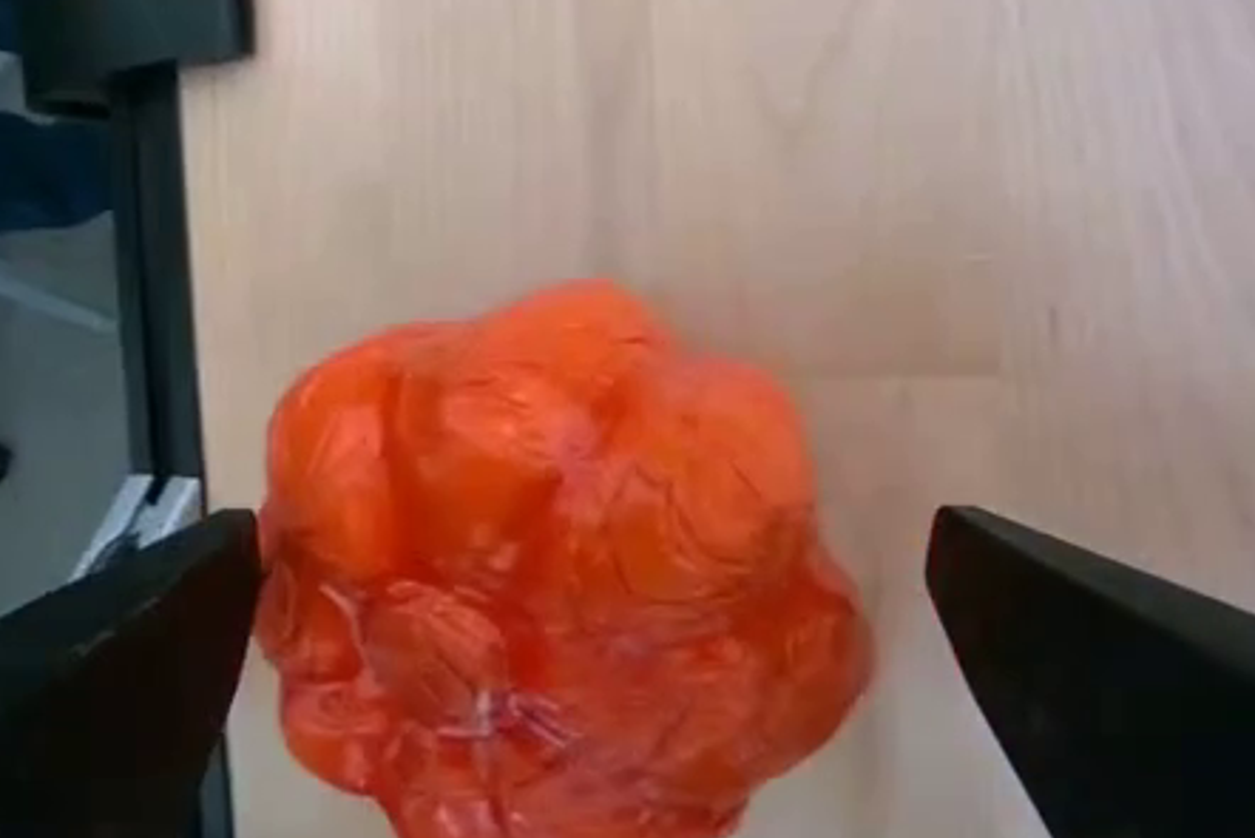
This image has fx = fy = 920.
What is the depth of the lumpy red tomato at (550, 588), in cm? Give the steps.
True size: about 6.7 cm
Edge pixels: (273, 668), (816, 512)
Apparent size = sqrt((816 - 273)^2 + (668 - 512)^2) = 565 px
Distance from the camera = focal length * true size / apparent size = 920 * 6.7 / 565 = 10.9 cm
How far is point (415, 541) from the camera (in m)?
0.10
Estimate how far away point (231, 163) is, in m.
0.17
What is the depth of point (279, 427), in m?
0.12
